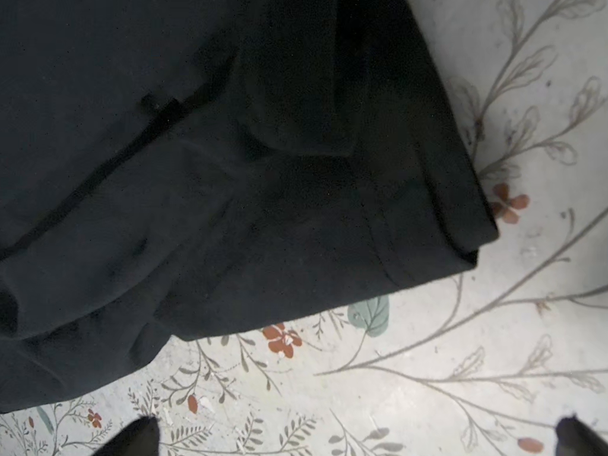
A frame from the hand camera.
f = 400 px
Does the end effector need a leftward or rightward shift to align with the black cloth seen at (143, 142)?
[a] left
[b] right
a
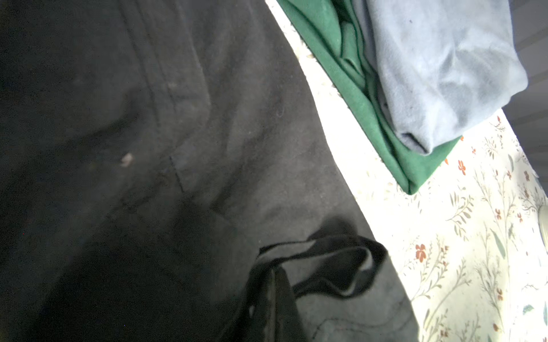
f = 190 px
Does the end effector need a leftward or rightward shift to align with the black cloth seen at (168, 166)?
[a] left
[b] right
a
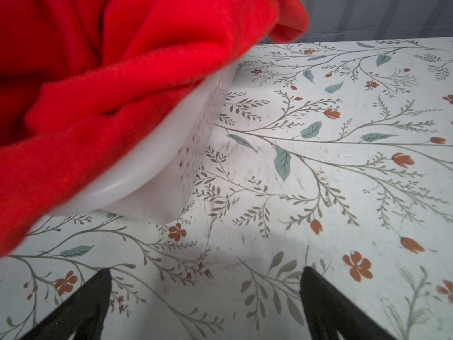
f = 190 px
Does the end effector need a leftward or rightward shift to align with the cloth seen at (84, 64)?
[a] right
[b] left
b
